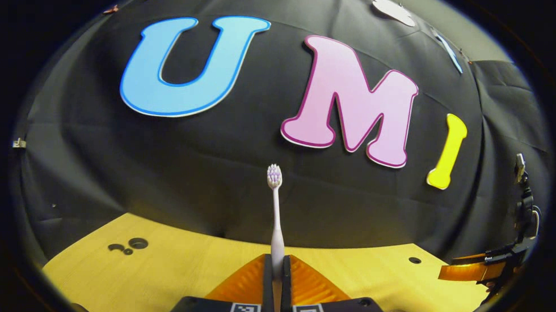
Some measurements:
**Question:** Distance from the spot at x=396, y=137 to the spot at x=370, y=85?
a: 334 millimetres
b: 82 millimetres
c: 165 millimetres
d: 40 millimetres
**Answer:** c

**Question:** quick check: the spot at x=294, y=64 or the spot at x=365, y=263 closer to cam?
a: the spot at x=365, y=263
b: the spot at x=294, y=64
**Answer:** b

**Question:** How far is the spot at x=340, y=171 away from the spot at x=304, y=121?
a: 153 millimetres
b: 94 millimetres
**Answer:** a

**Question:** What's the depth to the spot at x=224, y=172?
a: 367 millimetres
b: 246 millimetres
**Answer:** a

**Question:** what is distance of the spot at x=304, y=121 to the camera
a: 256 millimetres
b: 182 millimetres
c: 359 millimetres
**Answer:** c

**Question:** So how far away from us is the spot at x=340, y=171 in this picture?
a: 794 millimetres
b: 395 millimetres
**Answer:** b

**Question:** I need the actual distance from the spot at x=224, y=172 to the spot at x=294, y=64, not the on-screen one.
a: 294 millimetres
b: 528 millimetres
c: 164 millimetres
**Answer:** a

